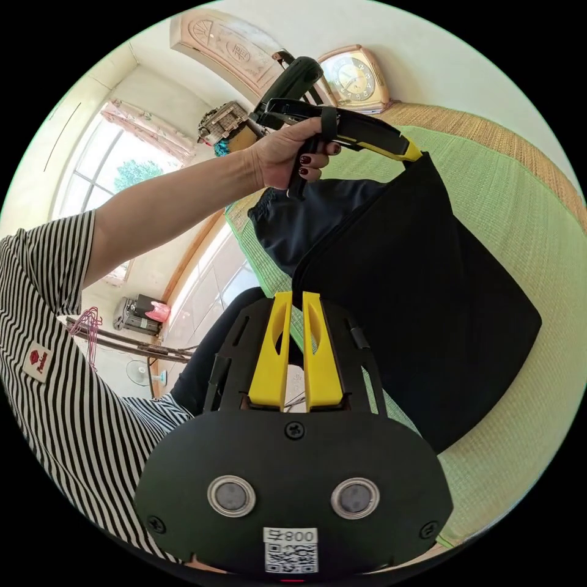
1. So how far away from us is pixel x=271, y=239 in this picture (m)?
0.46 m.
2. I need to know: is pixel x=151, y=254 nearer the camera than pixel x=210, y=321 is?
No.
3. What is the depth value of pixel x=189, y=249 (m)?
2.76 m.
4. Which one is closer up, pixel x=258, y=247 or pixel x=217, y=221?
Pixel x=258, y=247.
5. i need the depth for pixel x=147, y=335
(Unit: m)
2.76 m.
